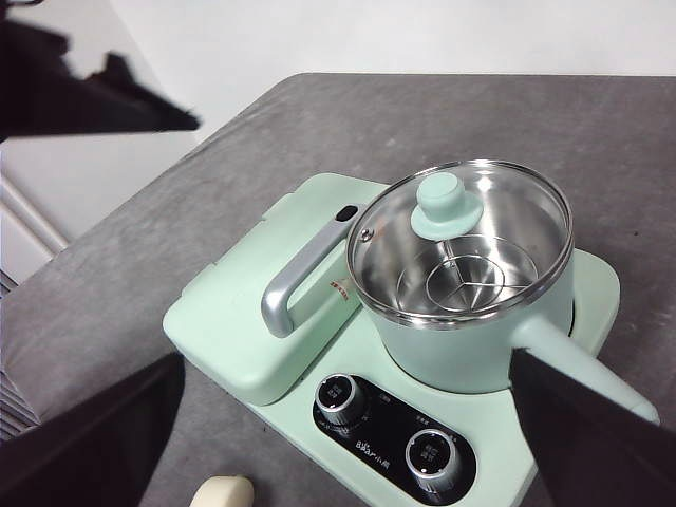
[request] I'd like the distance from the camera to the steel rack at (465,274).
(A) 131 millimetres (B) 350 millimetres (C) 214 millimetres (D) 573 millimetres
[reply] (B)
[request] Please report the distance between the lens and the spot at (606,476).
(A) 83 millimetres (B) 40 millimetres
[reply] (A)
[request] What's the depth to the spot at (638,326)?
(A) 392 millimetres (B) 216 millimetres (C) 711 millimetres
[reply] (A)
